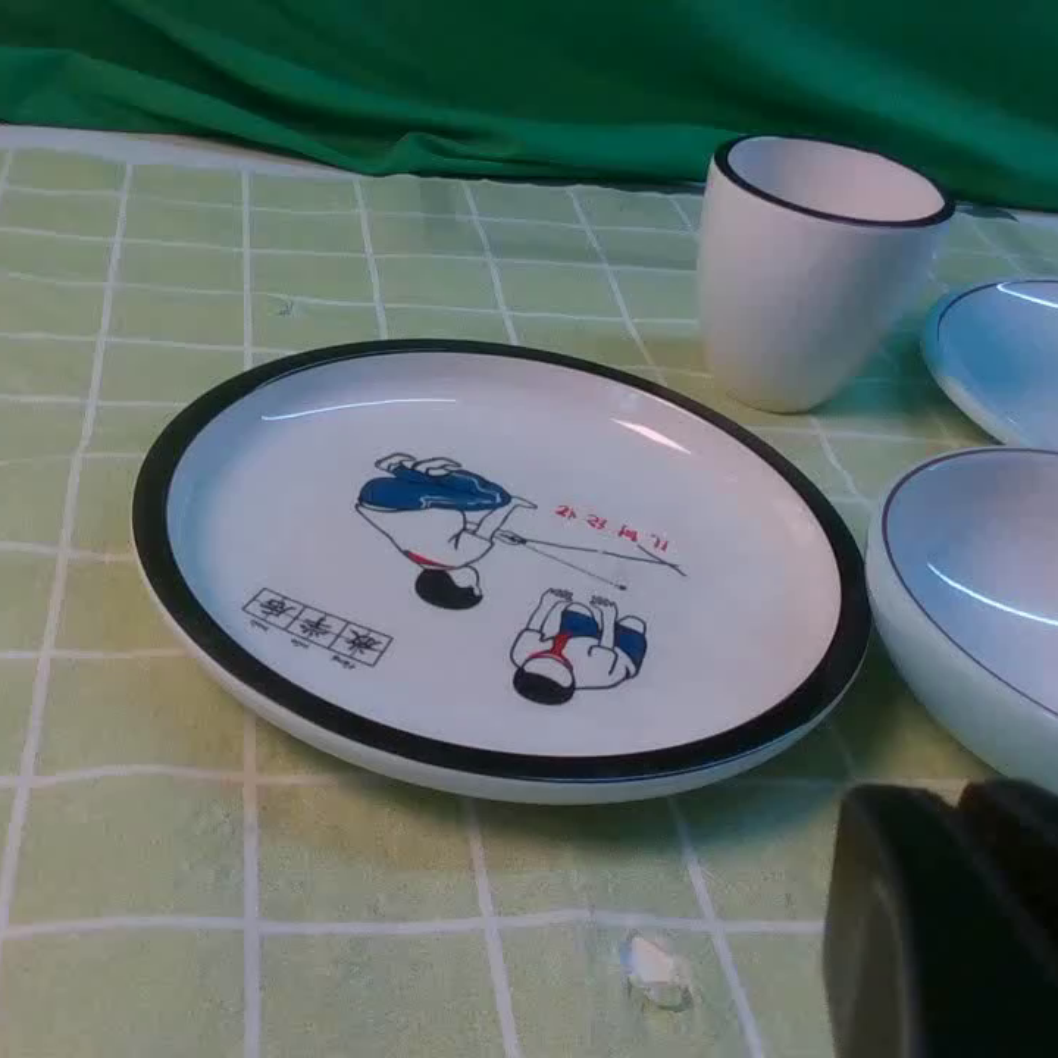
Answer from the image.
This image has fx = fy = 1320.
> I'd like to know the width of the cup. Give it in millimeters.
68 mm
